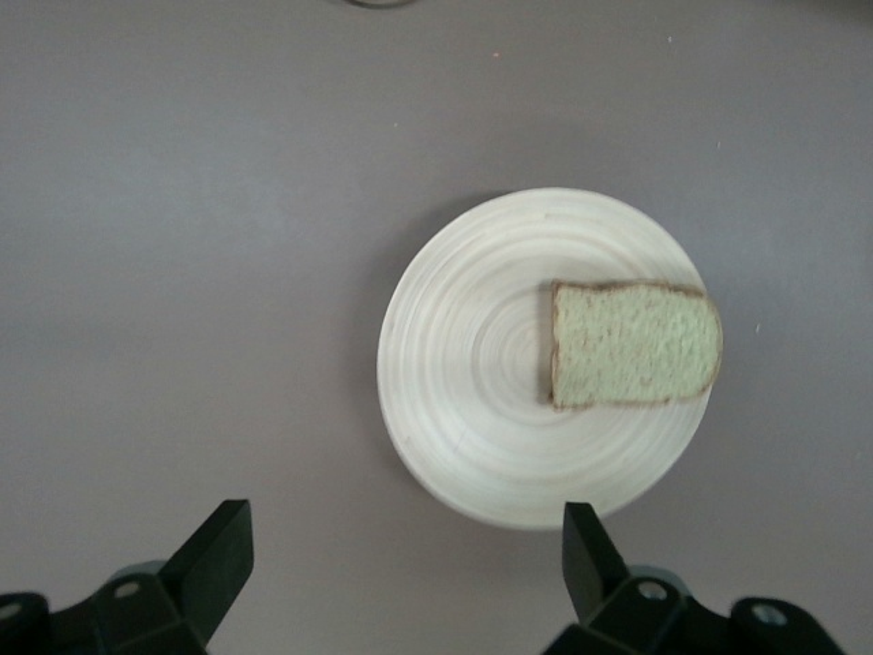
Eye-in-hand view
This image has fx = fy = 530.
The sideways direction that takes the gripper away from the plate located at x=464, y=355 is left.
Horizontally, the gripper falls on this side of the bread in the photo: left
